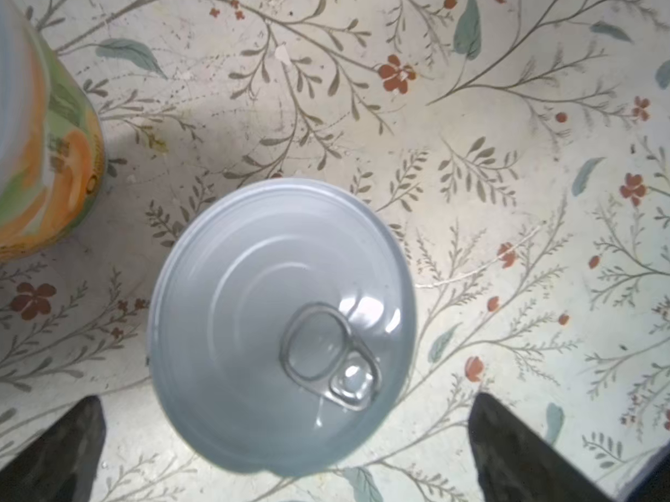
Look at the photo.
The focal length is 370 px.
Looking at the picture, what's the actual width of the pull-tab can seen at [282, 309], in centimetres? It measures about 7.5 centimetres.
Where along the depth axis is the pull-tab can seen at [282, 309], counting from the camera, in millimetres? It's 100 millimetres away.
